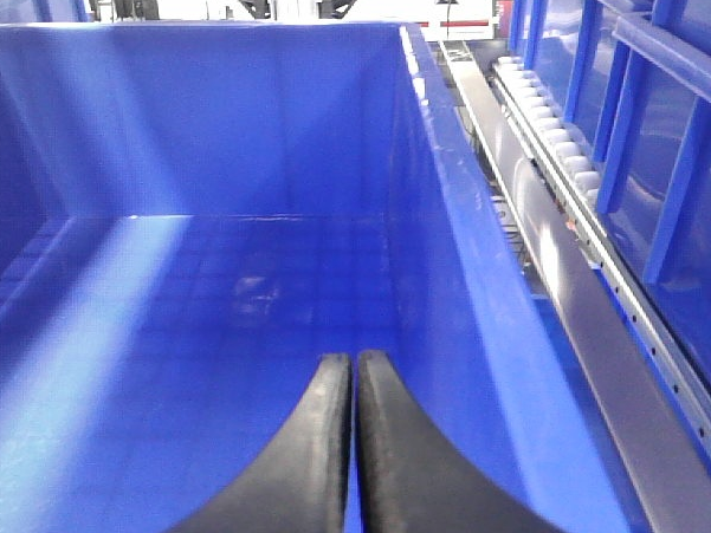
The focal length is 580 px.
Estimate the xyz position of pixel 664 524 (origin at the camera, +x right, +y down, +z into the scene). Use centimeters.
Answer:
(13.7, 11.4, 26.7)

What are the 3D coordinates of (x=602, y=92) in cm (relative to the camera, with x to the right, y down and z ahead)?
(24.3, -17.1, 57.8)

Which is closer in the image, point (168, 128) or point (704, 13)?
point (704, 13)

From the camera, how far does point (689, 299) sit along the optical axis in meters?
0.394

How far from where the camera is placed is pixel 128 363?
1.257 ft

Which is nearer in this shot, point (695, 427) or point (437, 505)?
point (437, 505)

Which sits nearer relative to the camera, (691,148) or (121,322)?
(691,148)

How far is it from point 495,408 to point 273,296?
12.19 inches

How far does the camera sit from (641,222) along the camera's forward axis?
461mm

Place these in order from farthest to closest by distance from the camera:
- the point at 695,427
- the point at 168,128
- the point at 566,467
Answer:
the point at 168,128, the point at 695,427, the point at 566,467

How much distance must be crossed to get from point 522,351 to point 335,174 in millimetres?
378

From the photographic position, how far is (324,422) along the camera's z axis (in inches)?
3.49

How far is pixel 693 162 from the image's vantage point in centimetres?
37.9

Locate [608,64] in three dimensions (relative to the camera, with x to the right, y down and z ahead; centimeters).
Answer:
(23.7, -19.0, 55.2)

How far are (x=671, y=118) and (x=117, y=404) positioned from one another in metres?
0.408

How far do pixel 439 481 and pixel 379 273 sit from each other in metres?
0.388

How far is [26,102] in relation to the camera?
476mm

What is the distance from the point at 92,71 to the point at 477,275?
0.404m

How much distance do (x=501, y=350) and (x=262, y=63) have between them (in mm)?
371

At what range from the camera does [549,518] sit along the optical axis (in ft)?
0.377

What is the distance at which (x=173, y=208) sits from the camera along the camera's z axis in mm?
533

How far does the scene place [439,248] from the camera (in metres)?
0.237

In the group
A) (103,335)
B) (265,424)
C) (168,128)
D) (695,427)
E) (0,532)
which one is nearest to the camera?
(0,532)
